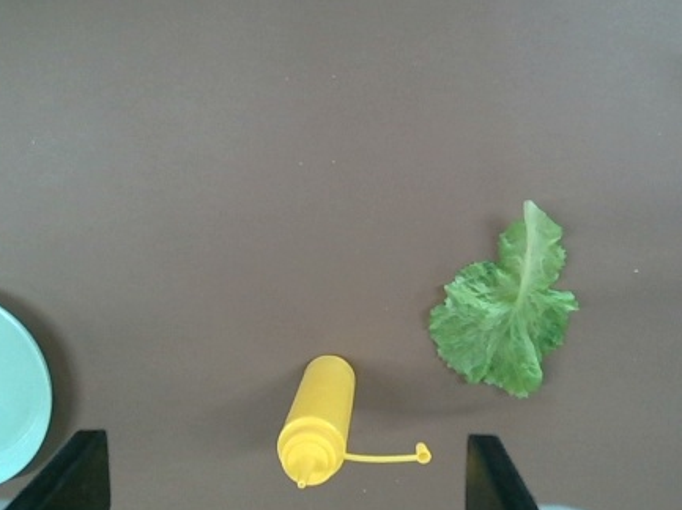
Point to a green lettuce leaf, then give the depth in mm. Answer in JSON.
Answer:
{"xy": [506, 309], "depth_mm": 525}

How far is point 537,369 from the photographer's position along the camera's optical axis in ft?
1.734

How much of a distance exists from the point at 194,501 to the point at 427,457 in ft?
0.895

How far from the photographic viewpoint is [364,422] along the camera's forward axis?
22.43 inches

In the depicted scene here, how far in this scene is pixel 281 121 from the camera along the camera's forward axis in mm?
526

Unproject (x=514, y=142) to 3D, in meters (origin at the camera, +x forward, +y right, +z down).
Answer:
(0.518, 0.148, -0.096)

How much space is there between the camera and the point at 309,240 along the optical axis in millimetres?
543

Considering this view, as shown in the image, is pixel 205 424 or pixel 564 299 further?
pixel 205 424

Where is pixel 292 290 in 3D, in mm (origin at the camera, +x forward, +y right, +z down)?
(552, -44, 31)

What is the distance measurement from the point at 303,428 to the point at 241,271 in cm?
17.6

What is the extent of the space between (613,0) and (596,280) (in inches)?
9.29

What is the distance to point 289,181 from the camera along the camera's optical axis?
53.4 centimetres

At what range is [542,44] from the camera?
1.647 ft

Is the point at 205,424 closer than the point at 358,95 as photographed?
No

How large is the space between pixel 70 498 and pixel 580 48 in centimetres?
50.4

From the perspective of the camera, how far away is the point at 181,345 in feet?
1.859

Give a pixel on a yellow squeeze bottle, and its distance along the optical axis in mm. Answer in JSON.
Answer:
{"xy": [317, 417], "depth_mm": 432}

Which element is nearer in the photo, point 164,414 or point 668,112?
point 668,112

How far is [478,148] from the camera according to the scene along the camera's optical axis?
20.48 inches
